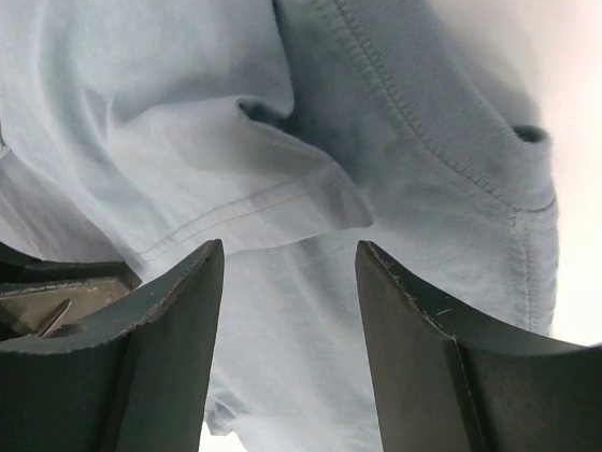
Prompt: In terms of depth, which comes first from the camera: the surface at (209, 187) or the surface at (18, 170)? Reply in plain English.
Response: I'd say the surface at (209, 187).

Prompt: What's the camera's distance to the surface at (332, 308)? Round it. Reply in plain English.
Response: 0.22 meters.

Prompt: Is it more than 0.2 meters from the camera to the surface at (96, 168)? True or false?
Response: true

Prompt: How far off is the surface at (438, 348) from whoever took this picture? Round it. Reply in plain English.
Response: 0.07 meters, roughly.

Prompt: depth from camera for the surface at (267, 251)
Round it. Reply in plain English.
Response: Looks like 0.22 meters.

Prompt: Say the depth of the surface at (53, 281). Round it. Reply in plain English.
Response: I'd say 0.25 meters.

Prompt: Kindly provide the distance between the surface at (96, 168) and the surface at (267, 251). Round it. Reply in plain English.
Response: About 0.12 meters, straight-line.

